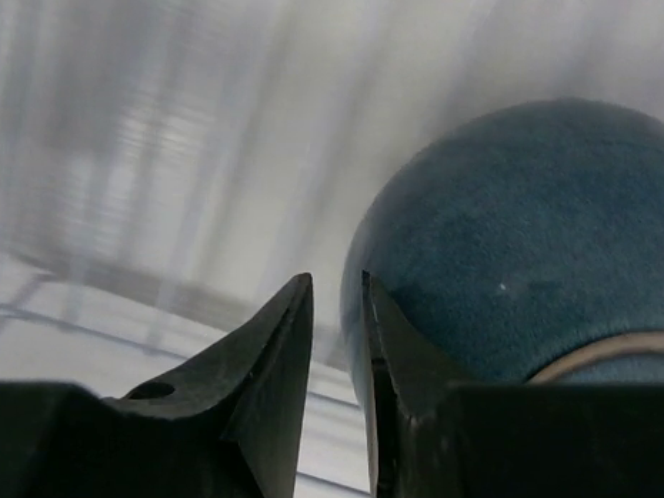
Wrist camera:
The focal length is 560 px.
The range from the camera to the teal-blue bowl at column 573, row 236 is 12.8 cm.
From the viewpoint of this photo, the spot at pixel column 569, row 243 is 12.7 cm away.
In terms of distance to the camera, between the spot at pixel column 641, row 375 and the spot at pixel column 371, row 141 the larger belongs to the spot at pixel column 371, row 141.
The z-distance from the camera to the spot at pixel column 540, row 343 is 12.3 cm.
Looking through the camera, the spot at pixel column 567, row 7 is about 17.4 cm away.
